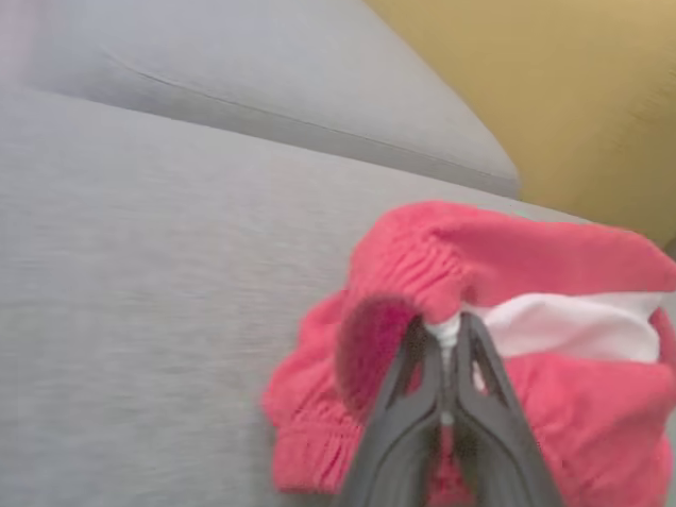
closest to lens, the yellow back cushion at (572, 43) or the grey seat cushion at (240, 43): The grey seat cushion
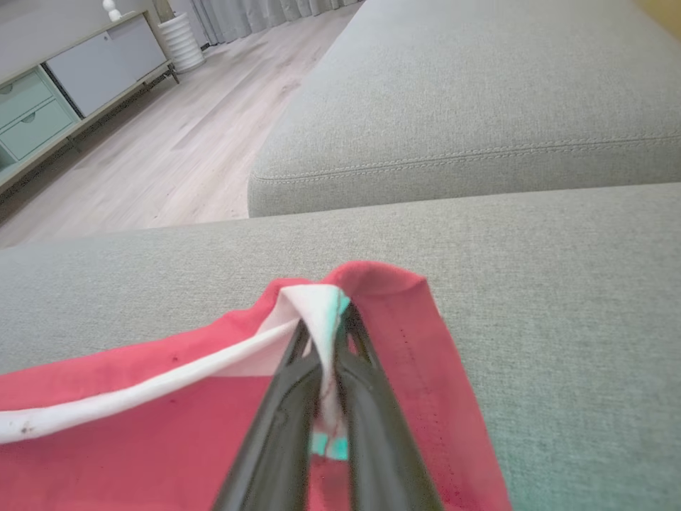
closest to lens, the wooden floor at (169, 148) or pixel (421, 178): Pixel (421, 178)
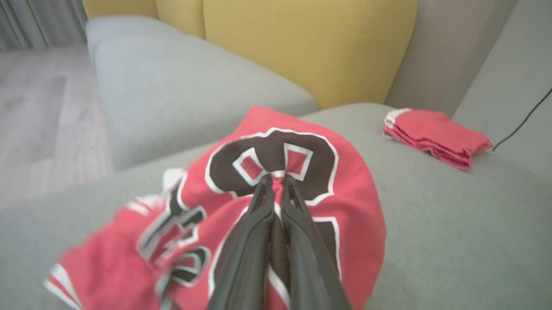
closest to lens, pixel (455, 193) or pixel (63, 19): Pixel (455, 193)
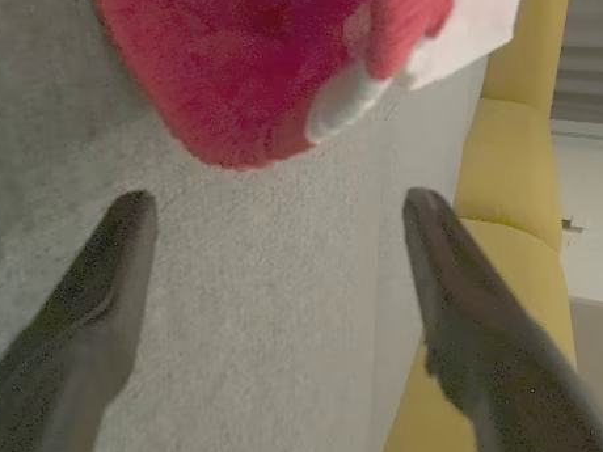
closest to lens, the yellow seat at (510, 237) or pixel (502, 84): The yellow seat at (510, 237)
